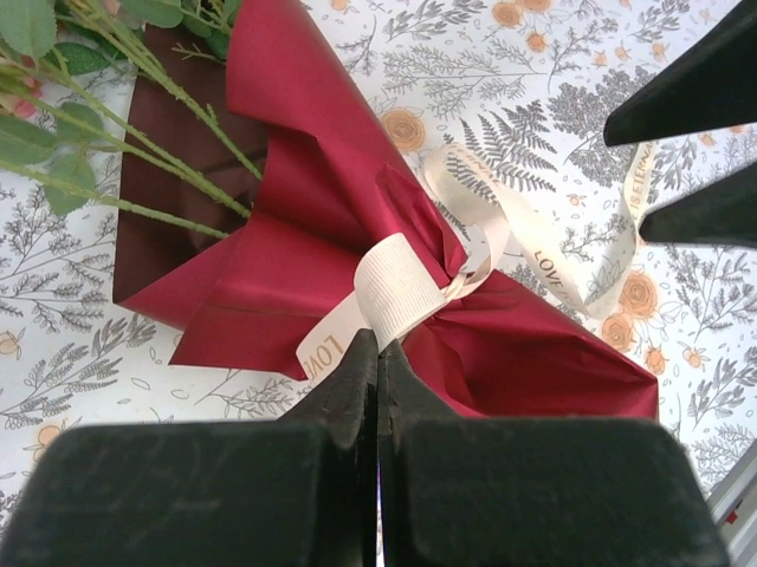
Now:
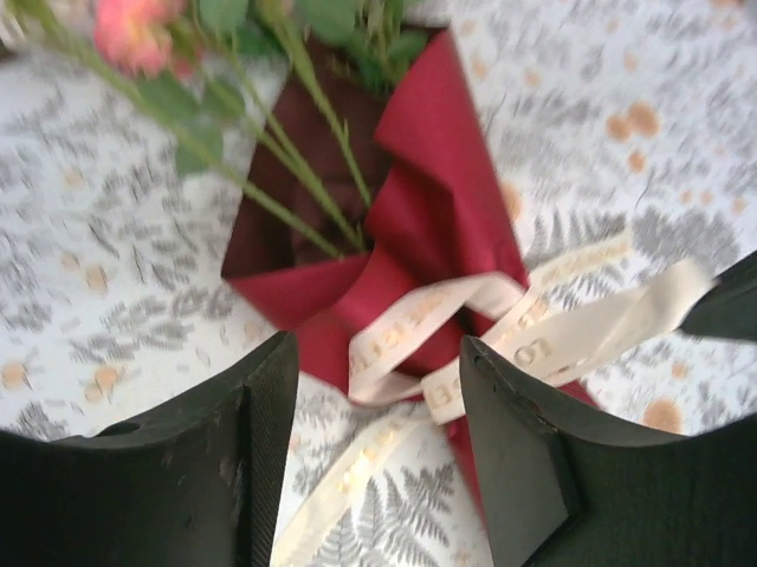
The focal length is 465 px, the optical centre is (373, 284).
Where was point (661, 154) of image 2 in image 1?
[561, 25]
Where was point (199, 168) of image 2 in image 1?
[75, 202]
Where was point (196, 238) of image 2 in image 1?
[96, 271]
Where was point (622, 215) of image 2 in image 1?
[536, 100]
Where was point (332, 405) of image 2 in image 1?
[287, 387]
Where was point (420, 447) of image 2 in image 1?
hidden
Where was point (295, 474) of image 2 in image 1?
hidden
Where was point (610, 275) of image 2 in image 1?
[541, 165]
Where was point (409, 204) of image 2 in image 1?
[296, 164]
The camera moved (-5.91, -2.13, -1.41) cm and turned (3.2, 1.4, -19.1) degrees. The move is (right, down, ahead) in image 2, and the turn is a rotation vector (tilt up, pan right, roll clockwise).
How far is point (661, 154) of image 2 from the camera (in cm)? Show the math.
Match in image 1: (561, 25)
Lens distortion: small
Corrected for the turn = (561, 25) rotated by (-3.2, -1.4, 19.1) degrees = (611, 131)
Parallax in x = 611 - 661 = -50 px
Pixels from centre = 611 - 373 = 238 px
Depth = (focal length * move right - pixels from centre * move ahead) / parallax = (465 * (-5.91) - 238 * (-1.41)) / (-50) = (-2748.15 - (-335.58)) / (-50) = -2412.57 / (-50) = 48.3 cm
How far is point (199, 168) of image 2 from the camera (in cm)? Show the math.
Match in image 1: (75, 202)
Lens distortion: small
Corrected for the turn = (75, 202) rotated by (-3.2, -1.4, 19.1) degrees = (103, 132)
Parallax in x = 103 - 199 = -96 px
Pixels from centre = 103 - 373 = -270 px
Depth = (focal length * move right - pixels from centre * move ahead) / parallax = (465 * (-5.91) - (-270) * (-1.41)) / (-96) = (-2748.15 - 380.7) / (-96) = -3128.85 / (-96) = 32.6 cm
